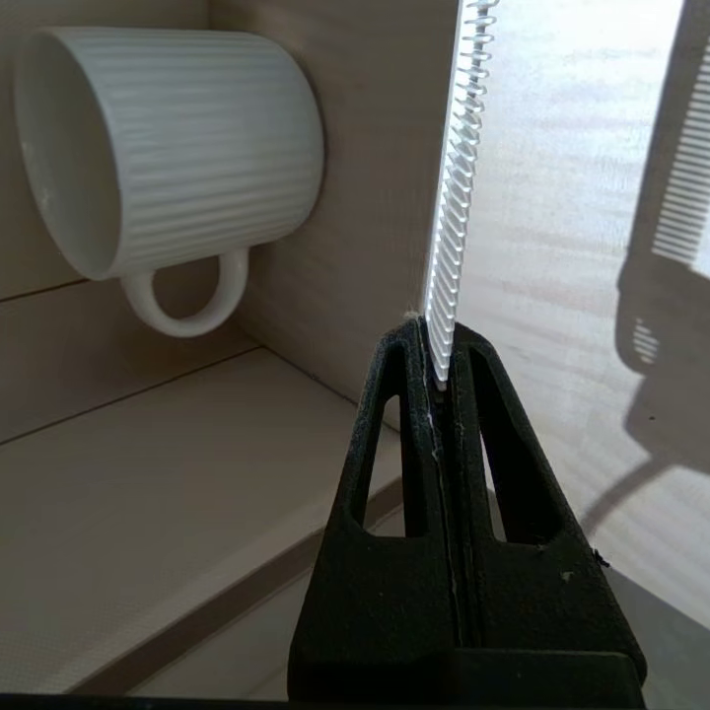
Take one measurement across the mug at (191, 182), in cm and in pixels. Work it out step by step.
Physical span ~ 12.3 cm
Opposite edges: (29, 182), (321, 182)
Span in pixels = 321 - 29 = 292 px
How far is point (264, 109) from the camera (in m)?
0.26
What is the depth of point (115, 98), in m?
0.21
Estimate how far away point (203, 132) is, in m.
0.24
